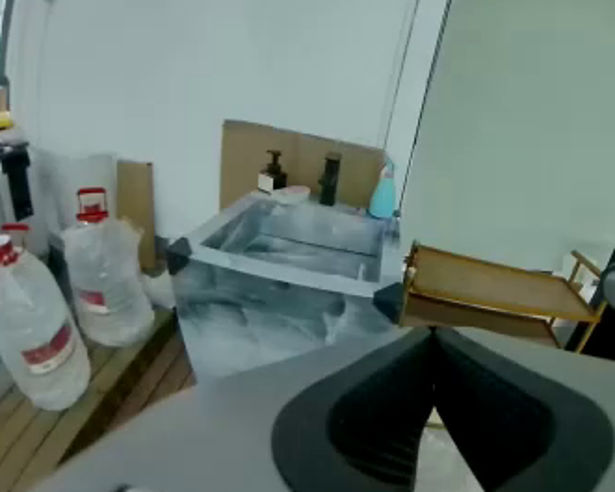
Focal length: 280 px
Work out how far pixel (197, 268) is from the camera's viewpoint. (Unit: centimetres)
62.5 centimetres

Depth estimate for pixel (565, 91), please. (Unit: centimetres)
72.7 centimetres

Please tell me the depth of pixel (601, 195) as seen from the camera. (Unit: centimetres)
86.7 centimetres

